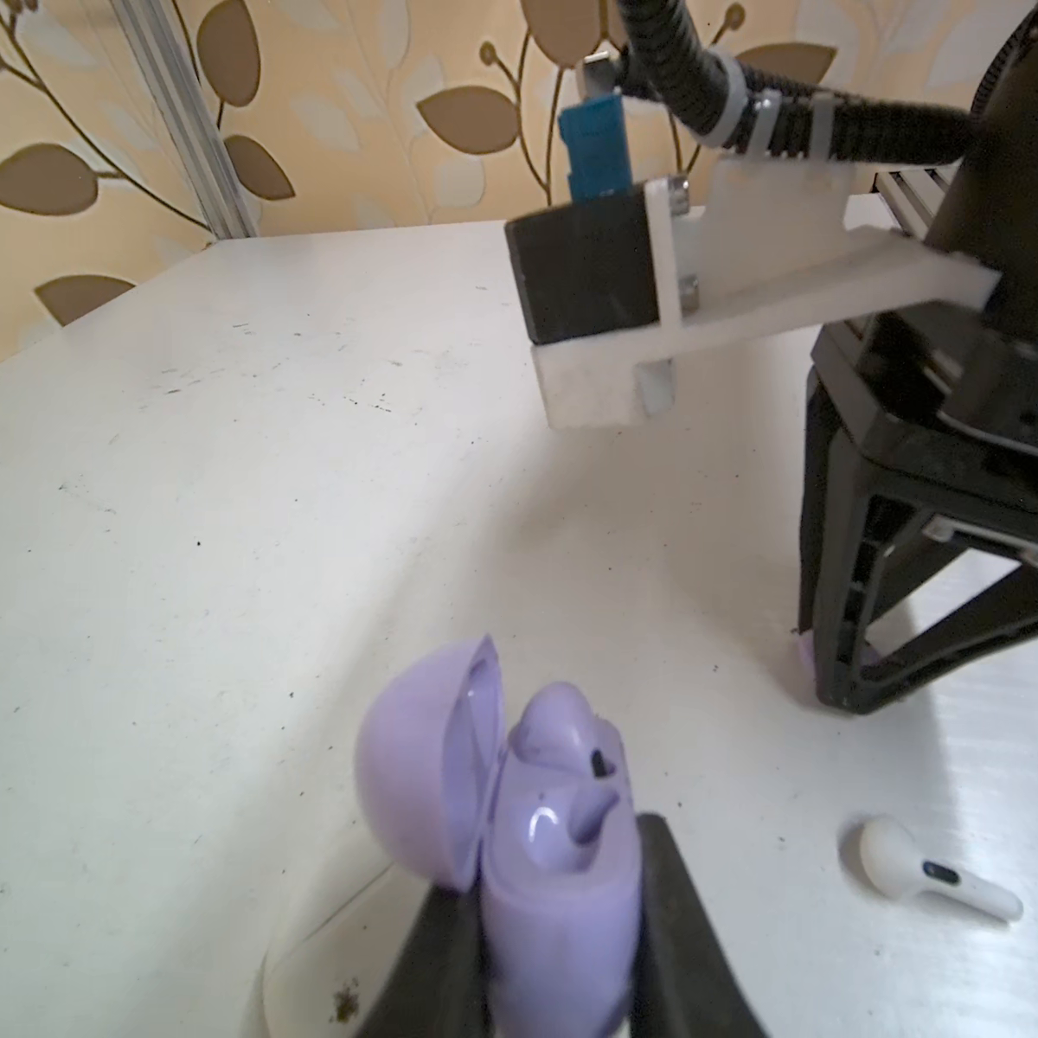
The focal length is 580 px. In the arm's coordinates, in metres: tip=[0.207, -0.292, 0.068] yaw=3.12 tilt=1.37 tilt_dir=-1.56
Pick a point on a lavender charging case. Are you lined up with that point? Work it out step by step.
Lavender charging case: pixel (486, 805)
Going straight down, the gripper lands at: (563, 844)
Error right in the image ≈ -0.009 m
Error up in the image ≈ 0.000 m
Image right, in the arm's axes = (cos(yaw), sin(yaw)) = (cos(3.12), sin(3.12)) = (-1.000, 0.022)
Image up, in the arm's axes = (-sin(yaw), cos(yaw)) = (-0.022, -1.000)
Move = error right * image right + error up * image up = -0.009 * (-1.000, 0.022) + 0.000 * (-0.022, -1.000) = (0.009, 0.000) m
Goal = tip + move = (0.207, -0.292) + (0.009, 0.000) = (0.216, -0.292) m
Distance to move = sqrt(0.009^2 + 0.000^2) = 0.009 m
Lined up (within 0.02 m)? 0.009 < 0.02, so yes
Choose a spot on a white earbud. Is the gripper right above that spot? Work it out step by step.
White earbud: pixel (901, 870)
Going straight down, the gripper lands at: (563, 844)
Error right in the image ≈ 0.071 m
Error up in the image ≈ 0.014 m, ignoring height (the point only appears below the landing spot because of the viewpoint)
Image right, in the arm's axes = (cos(yaw), sin(yaw)) = (cos(3.12), sin(3.12)) = (-1.000, 0.022)
Image up, in the arm's axes = (-sin(yaw), cos(yaw)) = (-0.022, -1.000)
Move = error right * image right + error up * image up = 0.071 * (-1.000, 0.022) + 0.014 * (-0.022, -1.000) = (-0.071, -0.012) m
Goal = tip + move = (0.207, -0.292) + (-0.071, -0.012) = (0.136, -0.304) m
Distance to move = sqrt((-0.071)^2 + (-0.012)^2) = 0.072 m
Lined up (within 0.02 m)? 0.072 >= 0.02, so no
